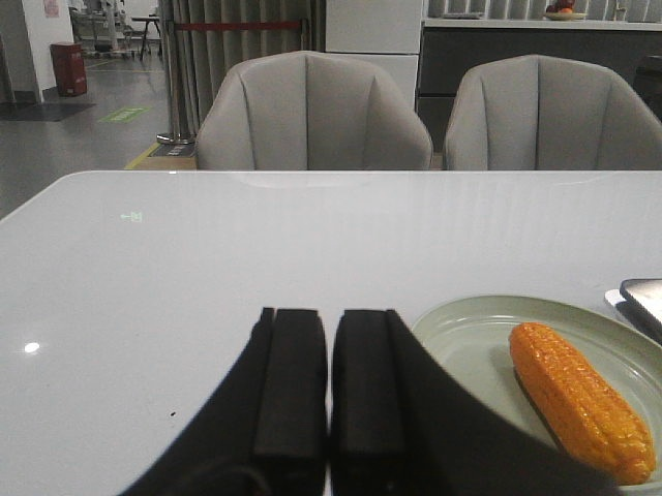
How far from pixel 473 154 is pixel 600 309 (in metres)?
0.674

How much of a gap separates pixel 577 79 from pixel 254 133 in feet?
2.377

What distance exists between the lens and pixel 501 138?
114.7 cm

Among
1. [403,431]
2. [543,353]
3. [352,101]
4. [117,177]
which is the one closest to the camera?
[403,431]

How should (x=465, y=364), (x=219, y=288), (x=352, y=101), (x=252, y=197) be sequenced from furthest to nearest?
(x=352, y=101)
(x=252, y=197)
(x=219, y=288)
(x=465, y=364)

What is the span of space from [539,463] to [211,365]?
0.366 meters

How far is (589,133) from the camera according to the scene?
1.134 m

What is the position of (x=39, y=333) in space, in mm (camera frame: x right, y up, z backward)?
(-250, -93, -438)

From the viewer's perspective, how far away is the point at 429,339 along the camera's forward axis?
402 millimetres

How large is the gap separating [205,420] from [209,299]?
429mm

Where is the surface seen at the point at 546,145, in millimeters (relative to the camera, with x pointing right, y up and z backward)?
(492, 183, -1168)

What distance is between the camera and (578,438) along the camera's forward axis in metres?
0.290

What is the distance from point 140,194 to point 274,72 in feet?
1.581

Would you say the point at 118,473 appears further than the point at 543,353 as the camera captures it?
No

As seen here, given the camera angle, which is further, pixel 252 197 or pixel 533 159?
pixel 533 159

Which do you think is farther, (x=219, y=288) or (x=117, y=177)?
(x=117, y=177)

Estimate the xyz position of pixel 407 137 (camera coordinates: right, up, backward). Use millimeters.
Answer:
(156, 181, -1053)

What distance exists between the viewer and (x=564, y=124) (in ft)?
3.769

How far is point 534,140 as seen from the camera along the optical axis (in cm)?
117.2

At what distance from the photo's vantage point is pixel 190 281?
0.522 m

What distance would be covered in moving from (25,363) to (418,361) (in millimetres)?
411

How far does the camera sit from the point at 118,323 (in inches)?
17.82

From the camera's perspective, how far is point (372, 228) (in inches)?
25.70
